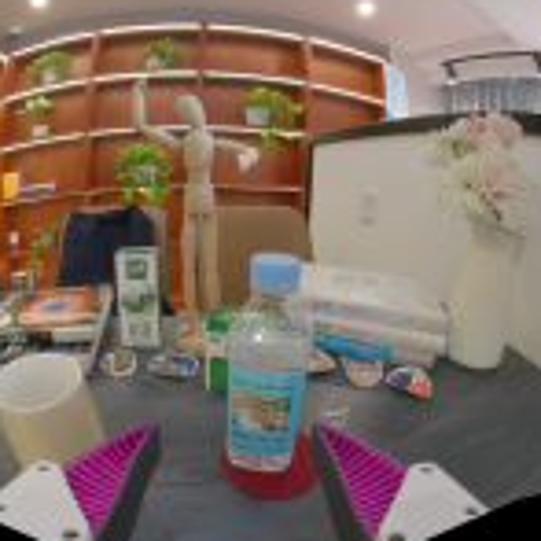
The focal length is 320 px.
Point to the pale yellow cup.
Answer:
(46,410)
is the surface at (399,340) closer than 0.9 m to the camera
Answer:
yes
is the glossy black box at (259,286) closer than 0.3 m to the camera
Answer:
There isn't a glossy black box in this view.
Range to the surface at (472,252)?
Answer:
0.390 m
